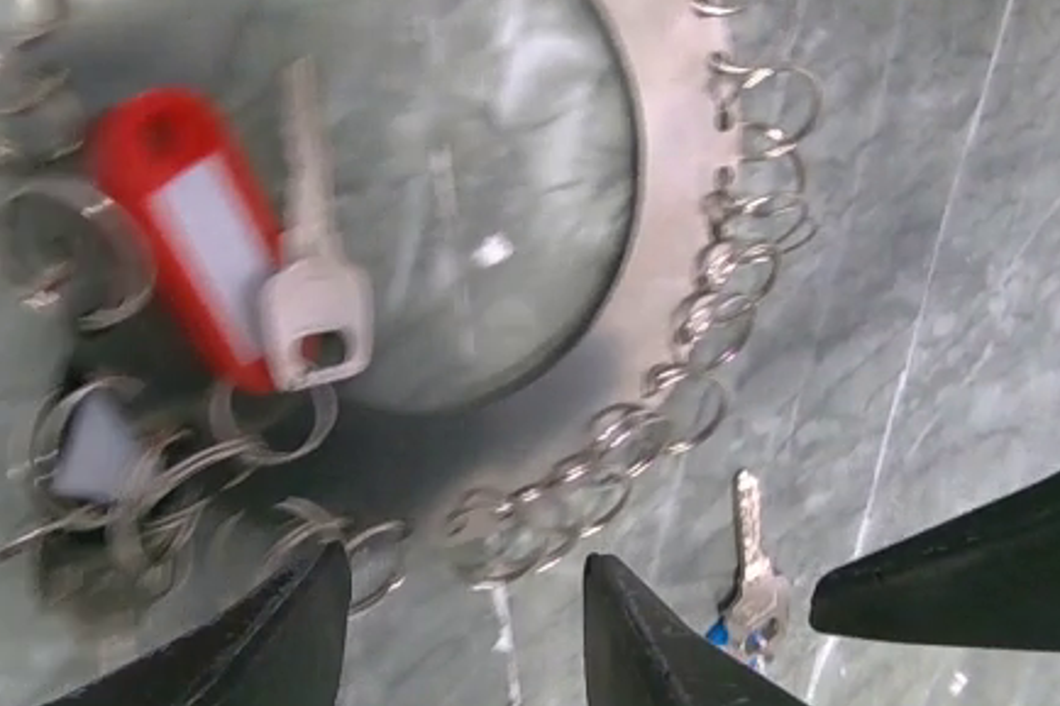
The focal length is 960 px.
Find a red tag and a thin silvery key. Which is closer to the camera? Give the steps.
Red tag: pixel (169, 162), depth: about 13.8 cm
Thin silvery key: pixel (316, 301), depth: about 16.2 cm
Comparison: 13.8 < 16.2
Answer: red tag
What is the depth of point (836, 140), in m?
0.23
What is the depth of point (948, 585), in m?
0.15
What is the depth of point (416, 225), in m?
0.17
